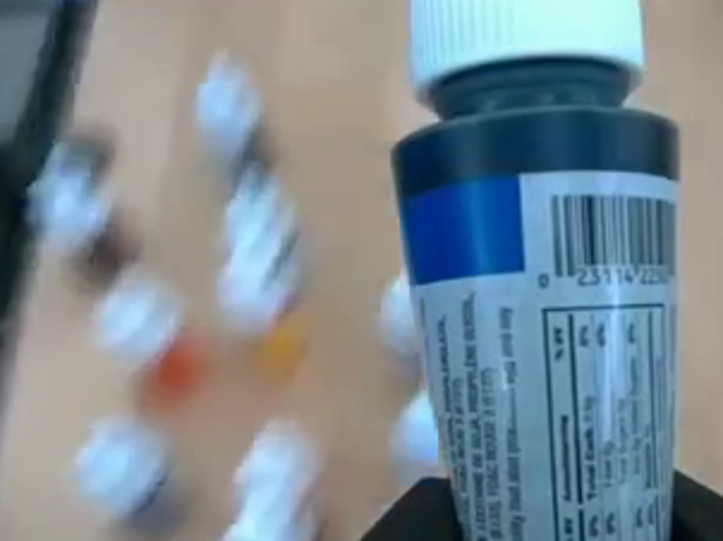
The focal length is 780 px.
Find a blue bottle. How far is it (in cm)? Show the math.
Position in the image: (535, 290)
Edge pixels: (421, 362), (673, 360)
Apparent size = √((673 − 421)² + (362 − 360)²) = 252 px
True size ≈ 2.7 cm
Distance = focal length × true size ÷ apparent size = 780 × 2.7 ÷ 252 = 8.4 cm
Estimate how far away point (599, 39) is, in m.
0.079
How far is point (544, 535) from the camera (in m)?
0.079
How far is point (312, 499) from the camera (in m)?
0.240
